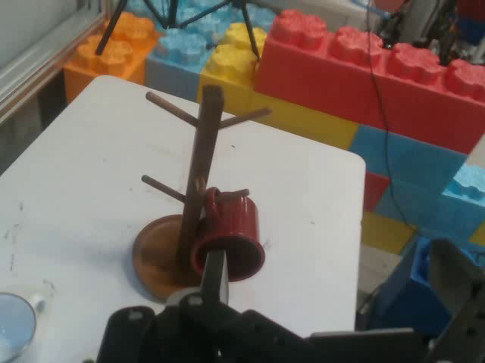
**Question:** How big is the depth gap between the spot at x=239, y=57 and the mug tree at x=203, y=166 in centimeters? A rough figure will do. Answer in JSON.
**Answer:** {"value_cm": 70}

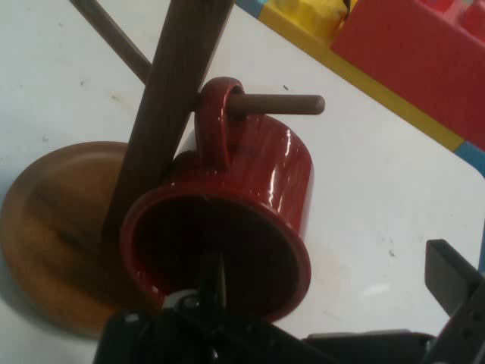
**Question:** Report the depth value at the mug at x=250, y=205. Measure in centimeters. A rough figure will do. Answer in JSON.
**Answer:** {"value_cm": 21}

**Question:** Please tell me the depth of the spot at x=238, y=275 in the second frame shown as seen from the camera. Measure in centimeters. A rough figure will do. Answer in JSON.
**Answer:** {"value_cm": 27}

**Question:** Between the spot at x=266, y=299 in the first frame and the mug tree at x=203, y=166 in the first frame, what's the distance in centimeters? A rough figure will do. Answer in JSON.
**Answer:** {"value_cm": 25}

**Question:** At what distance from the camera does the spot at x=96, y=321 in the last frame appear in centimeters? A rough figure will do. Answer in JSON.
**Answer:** {"value_cm": 27}

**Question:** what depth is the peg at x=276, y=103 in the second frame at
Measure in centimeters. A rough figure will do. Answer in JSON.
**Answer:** {"value_cm": 22}

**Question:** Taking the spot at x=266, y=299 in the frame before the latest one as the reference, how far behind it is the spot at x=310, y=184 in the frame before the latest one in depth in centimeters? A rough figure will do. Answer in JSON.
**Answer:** {"value_cm": 19}

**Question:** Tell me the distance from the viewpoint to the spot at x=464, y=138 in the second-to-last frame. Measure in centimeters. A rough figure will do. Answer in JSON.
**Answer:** {"value_cm": 117}

